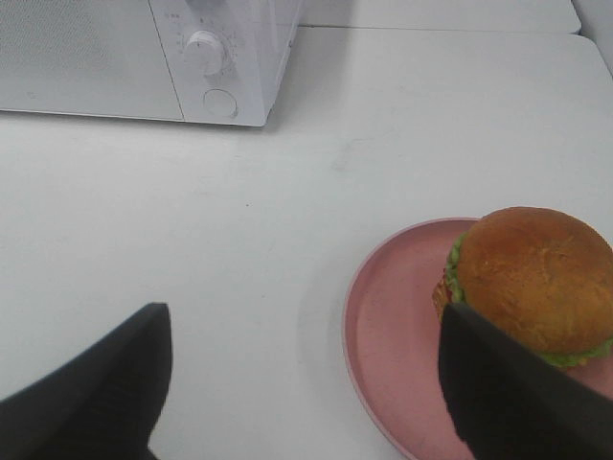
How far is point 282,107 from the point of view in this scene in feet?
1.882

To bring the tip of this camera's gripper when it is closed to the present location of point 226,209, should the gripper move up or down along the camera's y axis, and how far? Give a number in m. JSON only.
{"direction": "up", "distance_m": 0.033}

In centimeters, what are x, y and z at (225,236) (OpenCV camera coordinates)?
(-7.6, 2.3, 45.0)

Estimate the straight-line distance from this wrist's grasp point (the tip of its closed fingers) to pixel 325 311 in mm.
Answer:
279

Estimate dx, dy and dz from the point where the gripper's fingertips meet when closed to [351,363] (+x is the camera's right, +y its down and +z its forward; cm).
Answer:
(3.2, 7.9, 22.8)

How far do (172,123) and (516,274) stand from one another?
41.3 cm

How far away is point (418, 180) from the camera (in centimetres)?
48.7

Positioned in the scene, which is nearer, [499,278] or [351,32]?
[499,278]

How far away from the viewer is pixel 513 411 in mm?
86

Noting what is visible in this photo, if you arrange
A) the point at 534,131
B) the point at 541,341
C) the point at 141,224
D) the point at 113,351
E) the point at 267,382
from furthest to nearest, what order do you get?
the point at 534,131 → the point at 141,224 → the point at 267,382 → the point at 541,341 → the point at 113,351

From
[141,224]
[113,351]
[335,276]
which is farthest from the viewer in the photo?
[141,224]

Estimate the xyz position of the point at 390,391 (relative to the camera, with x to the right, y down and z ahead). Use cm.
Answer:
(6.0, 13.0, 34.6)

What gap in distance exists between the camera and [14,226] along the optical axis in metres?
0.469

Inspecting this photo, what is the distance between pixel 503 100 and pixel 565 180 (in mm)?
136

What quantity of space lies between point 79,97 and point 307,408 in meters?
0.412

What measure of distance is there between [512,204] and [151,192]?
35.8 cm

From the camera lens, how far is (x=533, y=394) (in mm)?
79

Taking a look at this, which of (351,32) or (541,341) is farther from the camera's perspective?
(351,32)

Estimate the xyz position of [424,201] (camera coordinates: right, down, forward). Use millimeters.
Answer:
(116, -10, 468)

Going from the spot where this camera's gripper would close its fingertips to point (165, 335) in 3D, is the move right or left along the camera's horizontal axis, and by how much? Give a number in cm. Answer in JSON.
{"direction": "left", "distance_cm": 3.3}

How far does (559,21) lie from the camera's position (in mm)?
678

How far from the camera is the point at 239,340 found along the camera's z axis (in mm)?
381

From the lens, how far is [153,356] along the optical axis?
4.09 inches

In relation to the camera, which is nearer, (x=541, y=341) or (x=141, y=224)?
(x=541, y=341)

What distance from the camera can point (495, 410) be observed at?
0.093 m

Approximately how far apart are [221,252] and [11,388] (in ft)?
0.621

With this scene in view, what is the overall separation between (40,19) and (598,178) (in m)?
0.566
